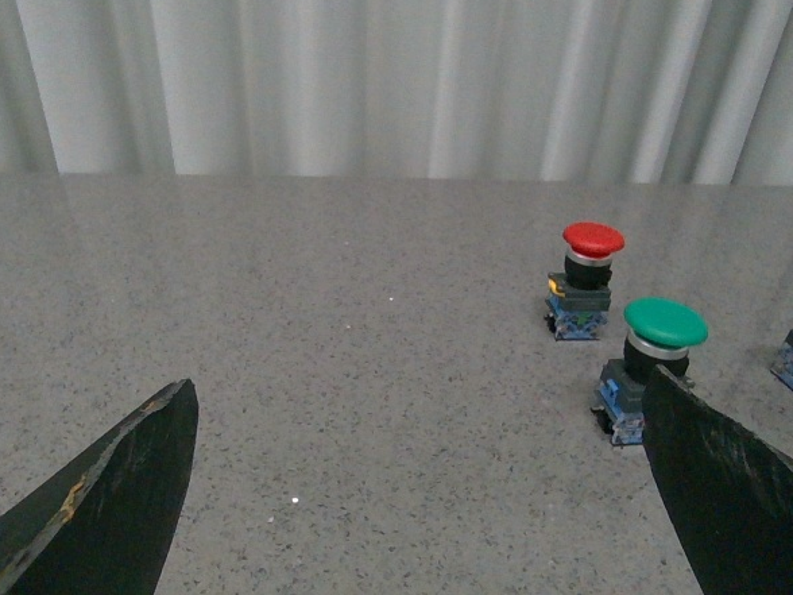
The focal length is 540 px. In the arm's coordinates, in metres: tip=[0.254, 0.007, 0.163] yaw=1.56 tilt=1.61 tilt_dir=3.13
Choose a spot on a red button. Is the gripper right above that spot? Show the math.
Red button: at (591, 238)
Spot straight below the gripper: below the image
Error right in the image ≈ 0.141 m
Error up in the image ≈ 0.235 m
Image right, in the arm's axes = (cos(yaw), sin(yaw)) = (cos(1.56), sin(1.56)) = (0.011, 1.000)
Image up, in the arm's axes = (-sin(yaw), cos(yaw)) = (-1.000, 0.011)
Move = error right × image right + error up × image up = 0.141 × (0.011, 1.000) + 0.235 × (-1.000, 0.011) = (-0.233, 0.144) m
New position = tip + move = (0.254, 0.007) + (-0.233, 0.144) = (0.021, 0.151) m
Length of the move = √((-0.233)² + 0.144²) = 0.274 m
Lined up (within 0.02 m)? 0.274 ≥ 0.02, so no
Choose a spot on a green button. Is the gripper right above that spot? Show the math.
Green button: at (662, 321)
Spot straight below the gripper: below the image
Error right in the image ≈ 0.144 m
Error up in the image ≈ 0.147 m
Image right, in the arm's axes = (cos(yaw), sin(yaw)) = (cos(1.56), sin(1.56)) = (0.011, 1.000)
Image up, in the arm's axes = (-sin(yaw), cos(yaw)) = (-1.000, 0.011)
Move = error right × image right + error up × image up = 0.144 × (0.011, 1.000) + 0.147 × (-1.000, 0.011) = (-0.145, 0.146) m
New position = tip + move = (0.254, 0.007) + (-0.145, 0.146) = (0.109, 0.153) m
Length of the move = √((-0.145)² + 0.146²) = 0.206 m
Lined up (within 0.02 m)? 0.206 ≥ 0.02, so no
